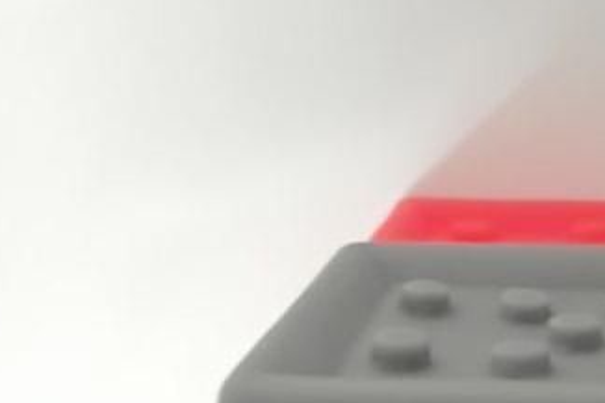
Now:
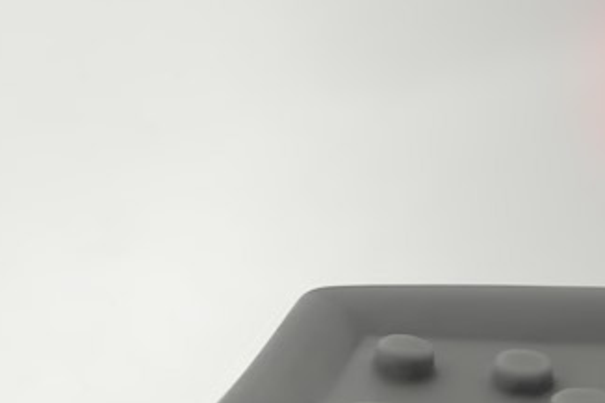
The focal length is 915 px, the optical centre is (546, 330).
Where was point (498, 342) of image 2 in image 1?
moved
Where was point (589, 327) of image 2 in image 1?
moved
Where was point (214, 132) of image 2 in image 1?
out of view
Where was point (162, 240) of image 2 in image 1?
out of view
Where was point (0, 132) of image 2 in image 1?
out of view
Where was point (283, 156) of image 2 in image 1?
out of view
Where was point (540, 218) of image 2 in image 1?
out of view
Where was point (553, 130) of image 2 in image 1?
out of view
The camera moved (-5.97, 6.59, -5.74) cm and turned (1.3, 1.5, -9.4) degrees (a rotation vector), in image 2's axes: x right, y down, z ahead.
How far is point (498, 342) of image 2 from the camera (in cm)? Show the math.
Match in image 1: it moved, so can't triangulate
Depth by eye ≈ 10.3 cm
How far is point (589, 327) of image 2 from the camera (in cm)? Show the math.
Match in image 1: it moved, so can't triangulate
Depth by eye ≈ 10.4 cm
